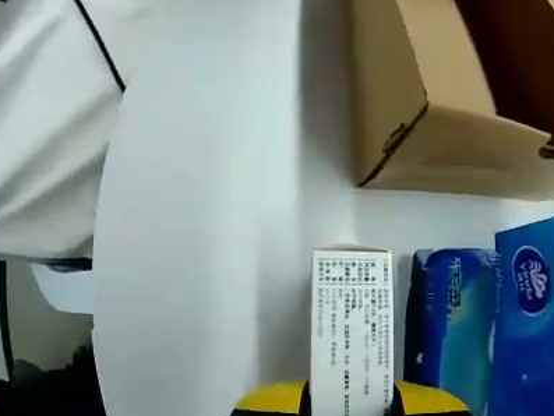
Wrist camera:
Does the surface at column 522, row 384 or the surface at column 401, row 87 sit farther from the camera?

the surface at column 401, row 87

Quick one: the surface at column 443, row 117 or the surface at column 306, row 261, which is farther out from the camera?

the surface at column 306, row 261

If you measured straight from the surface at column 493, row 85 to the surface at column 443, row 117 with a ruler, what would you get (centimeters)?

roughly 18.7 cm

